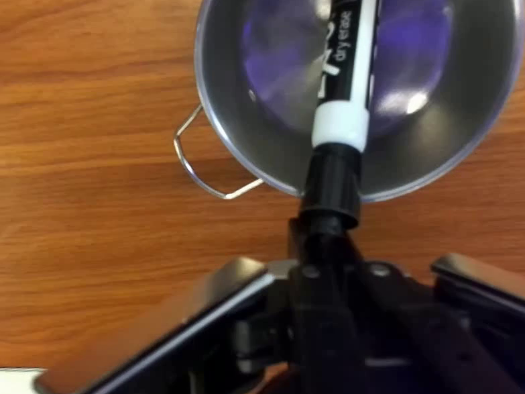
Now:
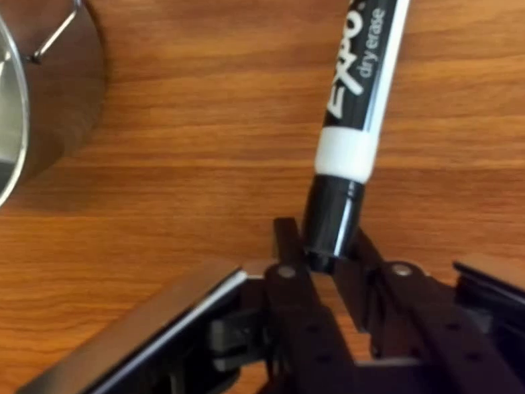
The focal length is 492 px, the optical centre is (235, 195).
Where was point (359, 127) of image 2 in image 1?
moved
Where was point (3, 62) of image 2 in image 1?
hidden
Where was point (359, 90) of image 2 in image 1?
moved
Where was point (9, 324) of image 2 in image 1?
hidden
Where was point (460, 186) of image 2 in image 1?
out of view
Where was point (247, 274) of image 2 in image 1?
on the gripper
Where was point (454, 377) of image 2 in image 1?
on the gripper
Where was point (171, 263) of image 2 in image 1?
[485, 239]
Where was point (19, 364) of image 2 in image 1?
hidden
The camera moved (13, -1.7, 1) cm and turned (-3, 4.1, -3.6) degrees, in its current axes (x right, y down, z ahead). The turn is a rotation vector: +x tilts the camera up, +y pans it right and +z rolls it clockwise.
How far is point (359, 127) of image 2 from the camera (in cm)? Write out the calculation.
Match in image 1: it moved, so can't triangulate
Estimated depth: about 14.9 cm
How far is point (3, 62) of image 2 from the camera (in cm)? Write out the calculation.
Match in image 1: hidden, so can't triangulate
Estimated depth: about 20.5 cm
